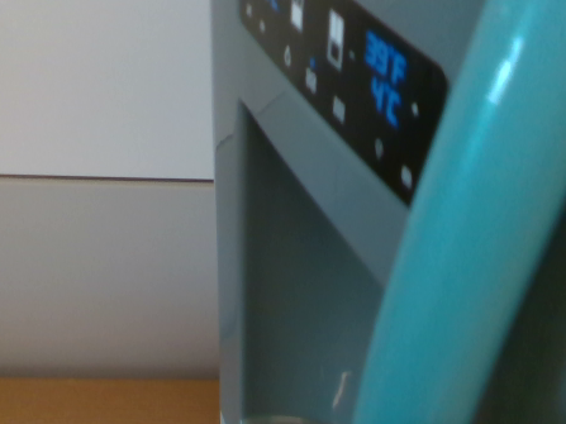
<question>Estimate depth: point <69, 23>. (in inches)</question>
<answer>17.8 in or so.</answer>
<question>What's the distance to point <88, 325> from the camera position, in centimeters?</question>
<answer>Estimated at 60.4 cm.</answer>
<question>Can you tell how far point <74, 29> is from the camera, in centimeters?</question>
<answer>Point <74, 29> sits about 45.5 cm away.</answer>
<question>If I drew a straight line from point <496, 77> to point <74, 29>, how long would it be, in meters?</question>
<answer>Somewhere around 0.397 m.</answer>
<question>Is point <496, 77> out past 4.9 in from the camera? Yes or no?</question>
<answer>no</answer>
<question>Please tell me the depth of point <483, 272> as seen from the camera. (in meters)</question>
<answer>Its depth is about 0.109 m.</answer>
